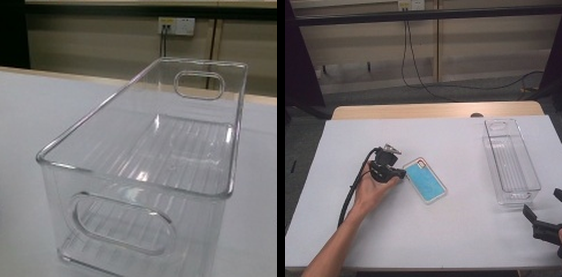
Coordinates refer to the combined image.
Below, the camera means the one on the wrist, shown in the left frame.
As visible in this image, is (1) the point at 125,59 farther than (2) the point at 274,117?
Yes

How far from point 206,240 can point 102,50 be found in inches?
63.35

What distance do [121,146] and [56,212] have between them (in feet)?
0.40

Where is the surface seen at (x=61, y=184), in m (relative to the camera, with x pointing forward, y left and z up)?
(0.157, 0.041, -0.024)

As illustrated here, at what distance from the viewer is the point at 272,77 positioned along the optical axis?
1.48 meters

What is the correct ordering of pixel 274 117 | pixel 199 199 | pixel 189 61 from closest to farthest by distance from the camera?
pixel 199 199
pixel 189 61
pixel 274 117

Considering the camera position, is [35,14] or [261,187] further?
[35,14]

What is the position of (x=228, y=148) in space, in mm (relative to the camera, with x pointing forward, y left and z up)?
(318, -91, -10)

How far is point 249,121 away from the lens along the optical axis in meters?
0.39

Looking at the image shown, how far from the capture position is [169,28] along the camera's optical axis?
148.9cm

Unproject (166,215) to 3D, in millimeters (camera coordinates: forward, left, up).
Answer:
(139, -12, -35)

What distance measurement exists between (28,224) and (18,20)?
4.422 ft

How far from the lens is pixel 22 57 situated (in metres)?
1.40

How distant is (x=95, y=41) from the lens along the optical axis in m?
1.63

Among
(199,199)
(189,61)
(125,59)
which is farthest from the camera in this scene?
(125,59)

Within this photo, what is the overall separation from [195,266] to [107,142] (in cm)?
12.4

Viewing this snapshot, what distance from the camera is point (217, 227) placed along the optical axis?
0.14 m

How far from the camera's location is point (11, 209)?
22.9 centimetres

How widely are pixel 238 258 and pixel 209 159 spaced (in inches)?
4.69

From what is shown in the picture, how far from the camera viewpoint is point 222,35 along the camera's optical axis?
1.46 meters

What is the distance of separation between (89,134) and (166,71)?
0.609ft

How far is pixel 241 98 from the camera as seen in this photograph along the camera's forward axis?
242mm

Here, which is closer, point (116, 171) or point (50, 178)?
point (50, 178)
